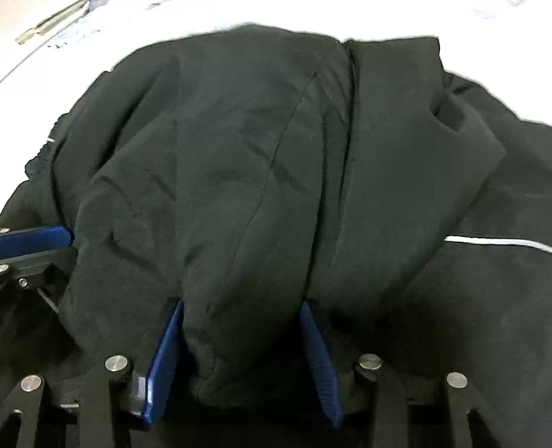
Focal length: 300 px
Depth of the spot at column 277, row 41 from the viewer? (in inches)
Somewhere near 6.4 in.
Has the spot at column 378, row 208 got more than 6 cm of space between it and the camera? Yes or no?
yes
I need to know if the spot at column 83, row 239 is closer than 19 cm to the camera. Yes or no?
yes
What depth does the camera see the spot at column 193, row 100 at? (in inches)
Estimated at 6.2 in.
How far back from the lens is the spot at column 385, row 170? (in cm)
The spot at column 385, row 170 sits about 13.1 cm away.
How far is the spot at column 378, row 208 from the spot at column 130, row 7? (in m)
roughly 0.916 m
